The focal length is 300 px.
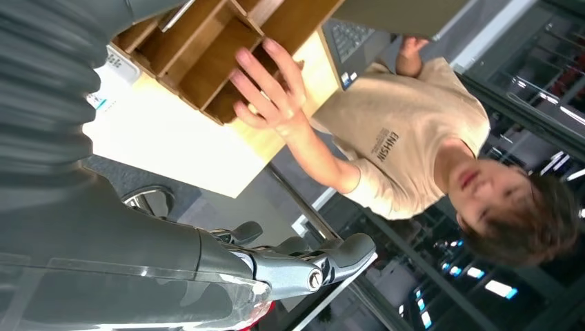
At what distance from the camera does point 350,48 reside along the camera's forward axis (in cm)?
57.8

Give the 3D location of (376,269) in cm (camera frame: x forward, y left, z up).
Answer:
(309.4, -88.3, -105.2)

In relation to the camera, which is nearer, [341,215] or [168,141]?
[168,141]

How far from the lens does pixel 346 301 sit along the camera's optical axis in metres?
3.073

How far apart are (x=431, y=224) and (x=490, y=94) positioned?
1.370 metres

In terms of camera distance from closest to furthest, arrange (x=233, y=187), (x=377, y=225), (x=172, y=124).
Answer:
1. (x=172, y=124)
2. (x=233, y=187)
3. (x=377, y=225)

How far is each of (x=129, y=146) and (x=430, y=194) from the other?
0.642 metres

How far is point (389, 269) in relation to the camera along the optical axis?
3.043 metres

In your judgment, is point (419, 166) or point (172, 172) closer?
point (172, 172)

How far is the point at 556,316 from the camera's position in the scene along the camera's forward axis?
7.651 ft

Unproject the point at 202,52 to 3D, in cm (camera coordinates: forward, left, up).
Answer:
(31.8, 9.6, 12.6)

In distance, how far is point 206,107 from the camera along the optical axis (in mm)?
325

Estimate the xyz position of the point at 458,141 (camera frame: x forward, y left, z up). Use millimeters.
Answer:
(677, -382, 65)

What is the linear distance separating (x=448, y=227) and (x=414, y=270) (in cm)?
54.1

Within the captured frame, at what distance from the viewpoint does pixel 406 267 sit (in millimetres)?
2980

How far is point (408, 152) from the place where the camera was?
714 millimetres

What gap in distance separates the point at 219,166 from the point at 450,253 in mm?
2937

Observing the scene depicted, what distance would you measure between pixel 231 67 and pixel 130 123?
0.179 metres

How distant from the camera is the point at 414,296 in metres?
2.859

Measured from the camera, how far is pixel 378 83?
77.2 centimetres

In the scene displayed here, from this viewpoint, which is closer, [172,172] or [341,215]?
[172,172]

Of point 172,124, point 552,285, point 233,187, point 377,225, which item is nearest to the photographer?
point 172,124

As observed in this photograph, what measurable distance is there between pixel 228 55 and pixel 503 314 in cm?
319.1
